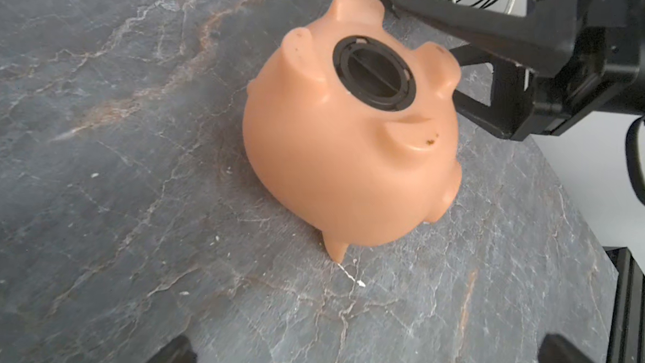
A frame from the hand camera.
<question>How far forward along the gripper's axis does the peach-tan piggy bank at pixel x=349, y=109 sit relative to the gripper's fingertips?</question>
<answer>Counting only the direction the gripper points, the peach-tan piggy bank at pixel x=349, y=109 is ahead of the jaw tips by 8.2 cm.</answer>
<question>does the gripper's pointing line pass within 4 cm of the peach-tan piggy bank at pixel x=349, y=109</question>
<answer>Yes</answer>
